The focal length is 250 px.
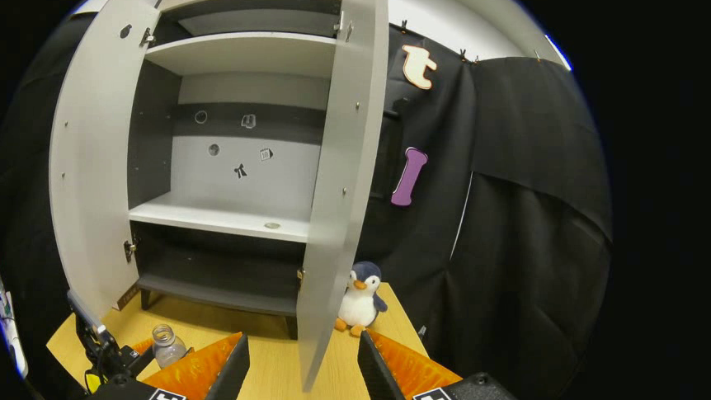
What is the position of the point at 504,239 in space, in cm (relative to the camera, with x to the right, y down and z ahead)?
(70.4, 14.7, 96.6)

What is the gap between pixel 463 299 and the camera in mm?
1086

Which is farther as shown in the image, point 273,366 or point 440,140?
point 440,140

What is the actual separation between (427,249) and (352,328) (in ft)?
2.39

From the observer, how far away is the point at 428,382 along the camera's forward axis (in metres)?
0.08

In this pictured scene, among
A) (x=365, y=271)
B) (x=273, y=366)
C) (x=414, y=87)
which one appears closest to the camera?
(x=273, y=366)

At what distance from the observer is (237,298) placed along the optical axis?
1.554ft

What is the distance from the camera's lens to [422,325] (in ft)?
4.24

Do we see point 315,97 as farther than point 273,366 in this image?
Yes

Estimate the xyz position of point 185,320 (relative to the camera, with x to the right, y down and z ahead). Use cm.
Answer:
(-46.0, 36.3, 49.1)

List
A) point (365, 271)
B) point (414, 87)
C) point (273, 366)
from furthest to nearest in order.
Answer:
point (414, 87) > point (365, 271) > point (273, 366)

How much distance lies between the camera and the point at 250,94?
25.02 inches

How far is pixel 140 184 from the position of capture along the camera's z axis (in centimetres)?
47.1

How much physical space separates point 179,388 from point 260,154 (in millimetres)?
713

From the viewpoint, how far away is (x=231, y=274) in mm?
564

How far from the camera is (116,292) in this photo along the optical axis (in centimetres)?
33.6

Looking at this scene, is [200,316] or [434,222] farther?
[434,222]

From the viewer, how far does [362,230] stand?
3.639 feet

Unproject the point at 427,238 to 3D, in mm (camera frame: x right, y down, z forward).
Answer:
(367, 199, 1198)

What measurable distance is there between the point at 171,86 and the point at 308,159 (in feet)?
1.72

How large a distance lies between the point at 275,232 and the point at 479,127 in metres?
1.19

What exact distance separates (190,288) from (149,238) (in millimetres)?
226

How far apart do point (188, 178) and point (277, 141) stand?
1.013 feet
